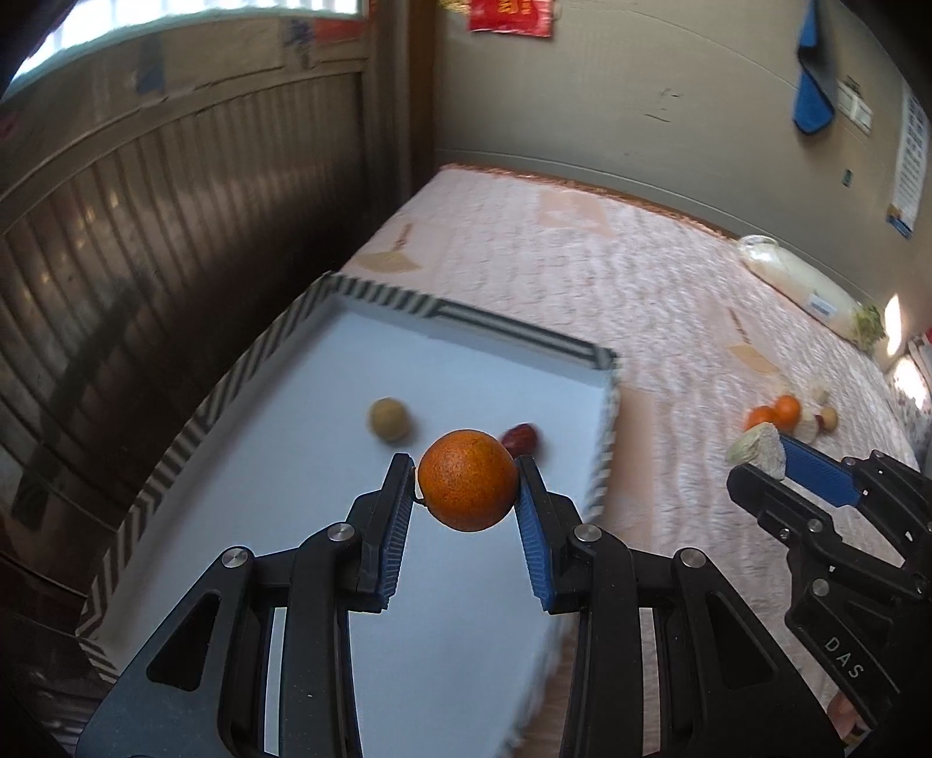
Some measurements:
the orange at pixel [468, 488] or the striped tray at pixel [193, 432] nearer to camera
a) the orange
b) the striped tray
a)
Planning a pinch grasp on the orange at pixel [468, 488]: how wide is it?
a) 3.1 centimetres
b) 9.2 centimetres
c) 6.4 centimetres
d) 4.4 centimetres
a)
